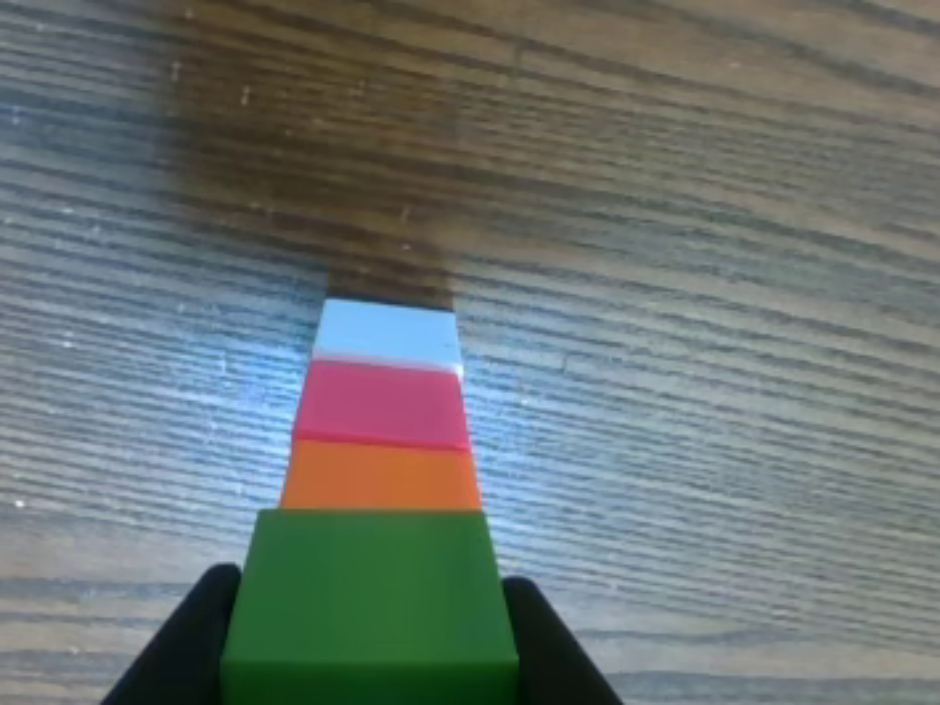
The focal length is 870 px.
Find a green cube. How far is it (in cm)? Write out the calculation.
Pixel: (366, 653)
Edge pixels: (223, 665), (515, 665)
Size in pixels = 515 - 223 = 292 px
Physical size: about 2.4 cm
Depth = focal length * physical size / size in pixels = 870 * 2.4 / 292 = 7.2 cm
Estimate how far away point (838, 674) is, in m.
0.20
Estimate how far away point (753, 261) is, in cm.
16.4
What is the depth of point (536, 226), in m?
0.16
